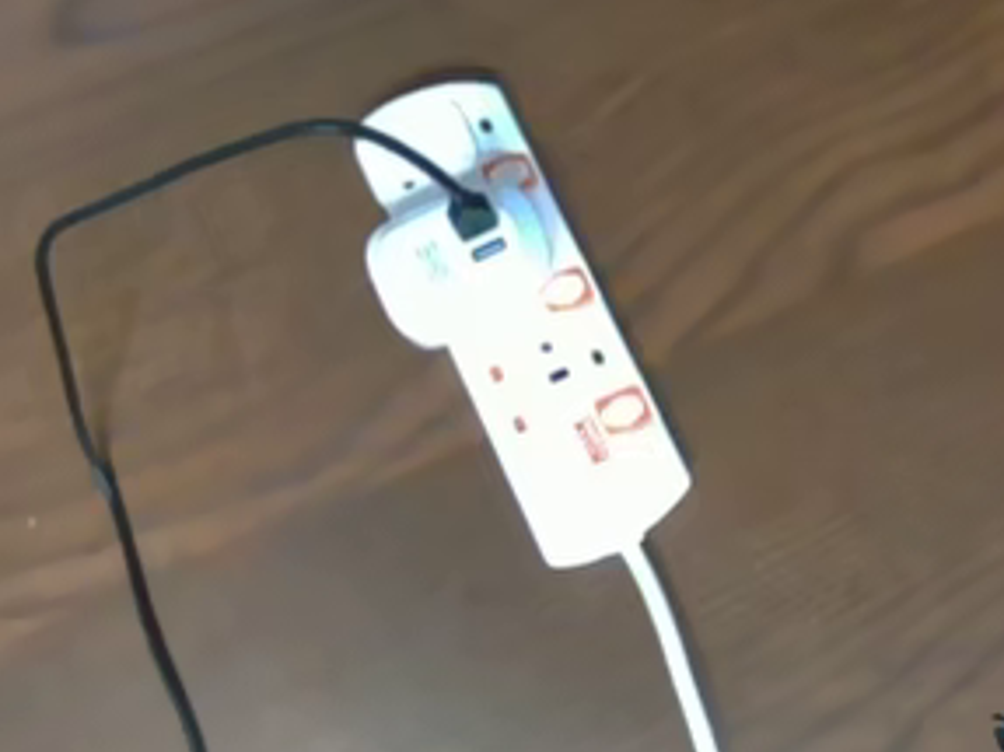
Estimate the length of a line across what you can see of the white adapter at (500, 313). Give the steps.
Real size ≈ 20.8 cm
Edges: (395, 102), (619, 549)
Apparent size = √((619 − 395)² + (549 − 102)²) = 500 px
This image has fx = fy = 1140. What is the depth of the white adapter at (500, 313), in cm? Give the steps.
Distance from the camera = focal length × real size / apparent size = 1140 × 20.8 / 500 = 47.4 cm
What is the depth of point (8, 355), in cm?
51.8
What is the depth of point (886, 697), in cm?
44.3
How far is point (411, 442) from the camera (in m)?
0.485
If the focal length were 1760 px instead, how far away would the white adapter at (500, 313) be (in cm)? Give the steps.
Distance from the camera = focal length × real size / apparent size = 1760 × 20.8 / 500 = 73.2 cm
